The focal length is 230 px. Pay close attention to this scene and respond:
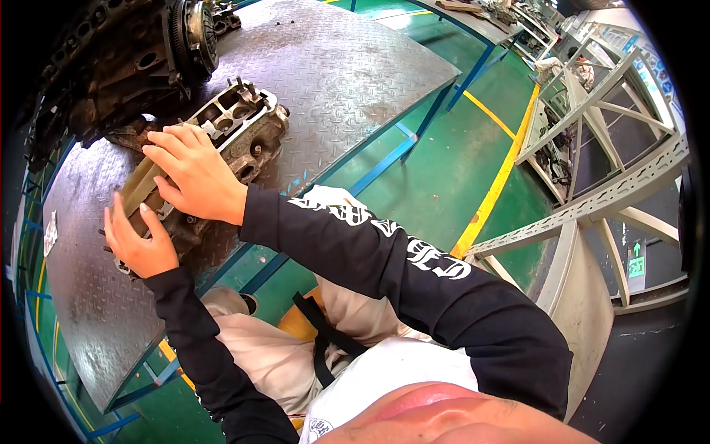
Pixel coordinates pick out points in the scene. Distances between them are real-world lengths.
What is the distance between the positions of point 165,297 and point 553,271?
0.810 meters

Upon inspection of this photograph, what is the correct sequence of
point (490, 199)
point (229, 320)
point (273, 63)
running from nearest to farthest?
point (229, 320)
point (273, 63)
point (490, 199)

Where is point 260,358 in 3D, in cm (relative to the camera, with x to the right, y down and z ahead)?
(-15.9, 24.5, 32.5)

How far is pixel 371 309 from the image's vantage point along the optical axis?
15.36 inches

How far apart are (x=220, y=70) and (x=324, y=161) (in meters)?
0.499

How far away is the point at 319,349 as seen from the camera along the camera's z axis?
43.3 centimetres

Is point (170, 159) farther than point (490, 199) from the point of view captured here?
No

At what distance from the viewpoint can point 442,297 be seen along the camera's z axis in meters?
0.232

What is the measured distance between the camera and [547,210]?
1.354 metres

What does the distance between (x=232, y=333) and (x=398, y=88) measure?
683 mm

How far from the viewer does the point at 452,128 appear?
141.8cm

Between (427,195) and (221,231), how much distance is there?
1081 millimetres

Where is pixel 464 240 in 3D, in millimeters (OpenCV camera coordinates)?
(644, 118, 1174)

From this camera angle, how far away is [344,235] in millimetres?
293

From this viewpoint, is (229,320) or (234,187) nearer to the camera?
(234,187)

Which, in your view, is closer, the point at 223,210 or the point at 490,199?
the point at 223,210

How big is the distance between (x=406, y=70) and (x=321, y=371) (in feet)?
2.661

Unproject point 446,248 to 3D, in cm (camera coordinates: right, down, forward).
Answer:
(51.0, 15.0, 113.4)

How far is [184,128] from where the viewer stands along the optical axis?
0.686 feet

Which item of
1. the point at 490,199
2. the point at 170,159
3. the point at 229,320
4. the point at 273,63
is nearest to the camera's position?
the point at 170,159

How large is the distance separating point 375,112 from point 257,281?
0.699 m

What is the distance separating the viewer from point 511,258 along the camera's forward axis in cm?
117.0

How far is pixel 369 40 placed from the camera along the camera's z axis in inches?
23.87
